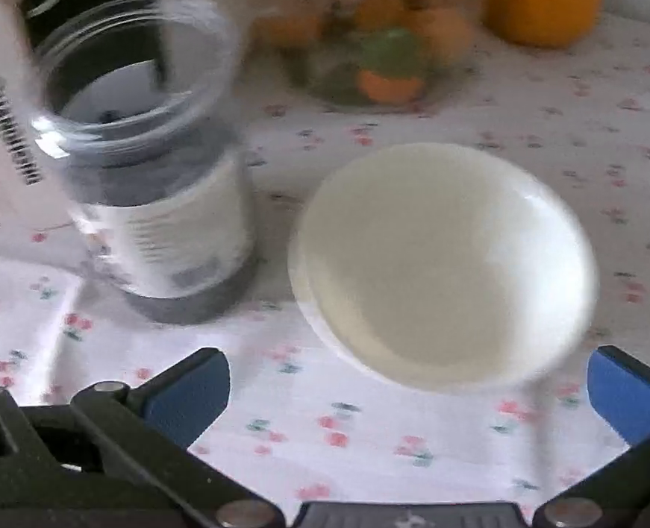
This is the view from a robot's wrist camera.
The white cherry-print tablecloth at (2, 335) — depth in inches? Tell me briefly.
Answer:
Roughly 9.1 inches from the viewpoint.
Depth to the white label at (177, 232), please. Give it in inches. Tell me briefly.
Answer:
The depth is 7.3 inches.
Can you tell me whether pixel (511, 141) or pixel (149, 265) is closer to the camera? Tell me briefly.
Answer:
Pixel (149, 265) is closer.
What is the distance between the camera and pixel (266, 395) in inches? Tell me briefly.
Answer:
I'd estimate 8.8 inches.
